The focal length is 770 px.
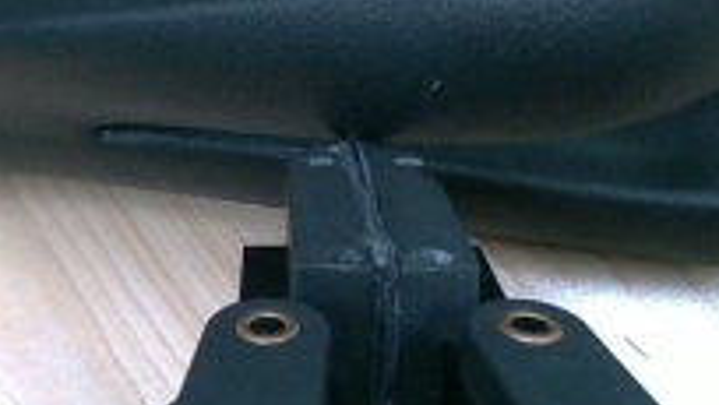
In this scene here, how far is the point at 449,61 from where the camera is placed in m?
0.097

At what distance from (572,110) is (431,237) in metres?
0.031

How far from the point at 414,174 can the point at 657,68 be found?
0.033 m

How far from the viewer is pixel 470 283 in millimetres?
80

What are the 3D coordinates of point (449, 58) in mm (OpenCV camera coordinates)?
(11, -18, 97)

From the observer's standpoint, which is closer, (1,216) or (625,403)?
(625,403)

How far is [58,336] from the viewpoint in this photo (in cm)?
14.3

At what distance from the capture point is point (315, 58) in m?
0.098

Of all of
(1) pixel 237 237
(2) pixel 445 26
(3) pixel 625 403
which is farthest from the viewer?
(1) pixel 237 237

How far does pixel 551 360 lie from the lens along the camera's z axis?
0.229ft

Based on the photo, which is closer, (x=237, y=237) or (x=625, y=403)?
(x=625, y=403)

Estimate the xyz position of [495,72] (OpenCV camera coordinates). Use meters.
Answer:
(0.017, -0.016, 0.097)

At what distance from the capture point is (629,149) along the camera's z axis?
0.379 ft

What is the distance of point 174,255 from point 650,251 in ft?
0.275

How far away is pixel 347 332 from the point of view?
8.0 centimetres

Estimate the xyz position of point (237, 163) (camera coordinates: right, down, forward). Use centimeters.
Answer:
(-2.0, -0.6, 12.3)

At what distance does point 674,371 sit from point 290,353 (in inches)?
3.33

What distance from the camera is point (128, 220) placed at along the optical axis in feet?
0.491

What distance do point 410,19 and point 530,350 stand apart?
0.145 feet

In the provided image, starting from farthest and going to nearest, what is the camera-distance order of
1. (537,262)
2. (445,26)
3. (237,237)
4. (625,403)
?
(237,237) > (537,262) > (445,26) > (625,403)

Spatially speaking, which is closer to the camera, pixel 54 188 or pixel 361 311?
pixel 361 311

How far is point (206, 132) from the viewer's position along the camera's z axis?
0.407ft

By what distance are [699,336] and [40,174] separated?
126 millimetres
